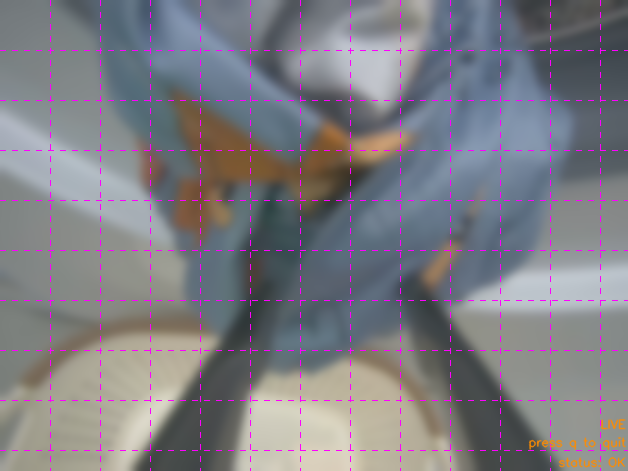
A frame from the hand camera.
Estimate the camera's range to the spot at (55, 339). 31.7 cm
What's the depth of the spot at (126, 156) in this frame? 16.9 cm
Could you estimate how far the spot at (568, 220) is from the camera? 15.4 cm
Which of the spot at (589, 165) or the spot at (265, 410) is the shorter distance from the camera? the spot at (589, 165)
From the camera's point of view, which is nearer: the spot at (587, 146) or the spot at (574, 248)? the spot at (587, 146)
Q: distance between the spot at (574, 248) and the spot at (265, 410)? 30.1 cm
